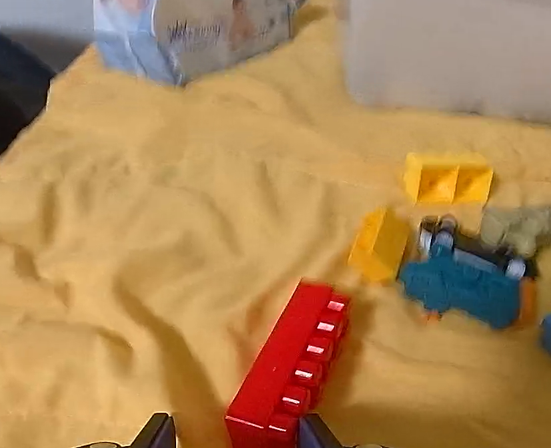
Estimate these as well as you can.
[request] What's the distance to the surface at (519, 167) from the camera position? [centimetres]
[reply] 31.0 cm
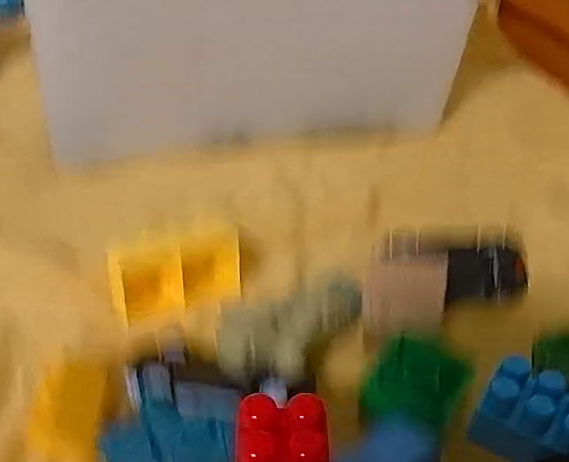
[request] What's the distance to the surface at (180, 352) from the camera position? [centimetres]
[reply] 22.3 cm
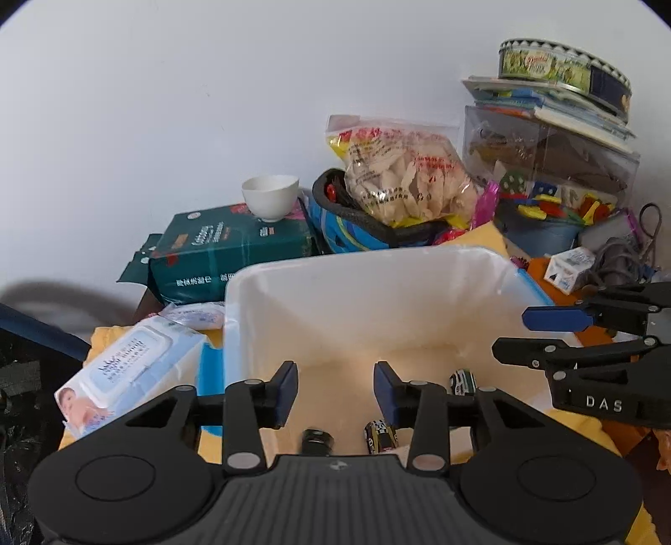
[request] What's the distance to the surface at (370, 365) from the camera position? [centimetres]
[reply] 35.6 cm
